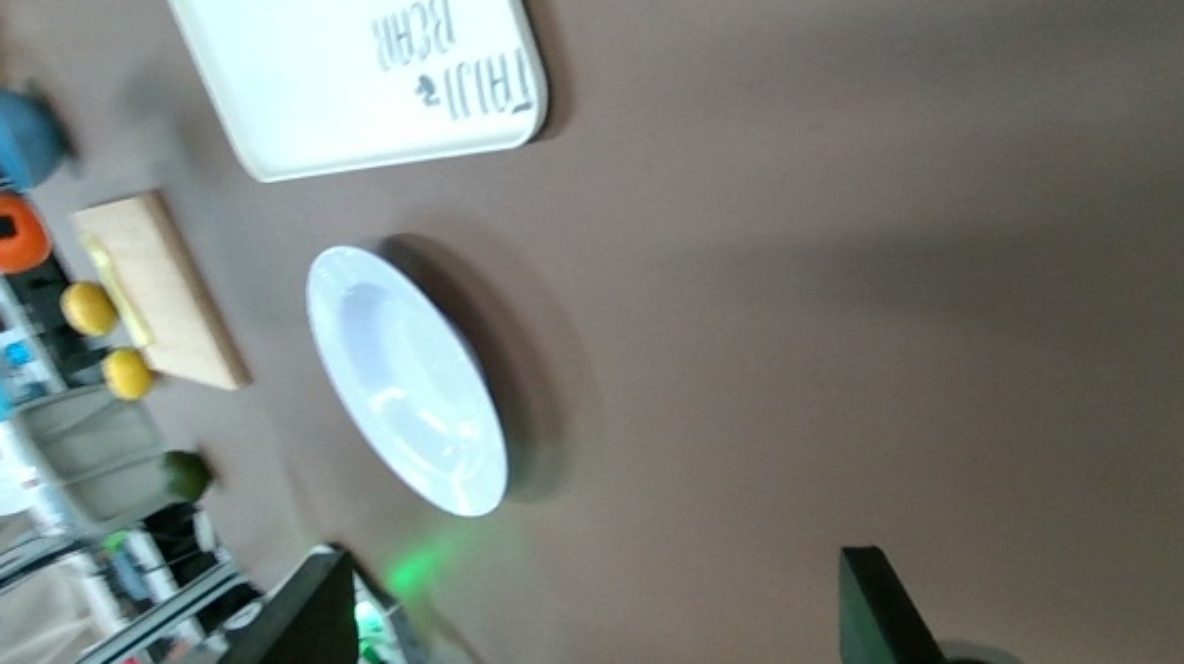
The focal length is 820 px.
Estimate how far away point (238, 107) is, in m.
0.635
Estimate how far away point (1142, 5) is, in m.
0.233
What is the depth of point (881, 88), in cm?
29.5
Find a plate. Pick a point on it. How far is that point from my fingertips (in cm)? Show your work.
Where the fingertips would meet: pixel (600, 561), depth ≈ 16.4 cm
Plate: pixel (406, 378), depth ≈ 63.3 cm
Forward = object depth - fingertip depth = 63.3 - 16.4 = 46.9 cm
Right of the fingertips ≈ -18.1 cm
Down from the fingertips ≈ 3.0 cm
Distance = √(forward² + right² + down²) = √(46.9² + (-18.1)² + 3.0²) = 50.4 cm
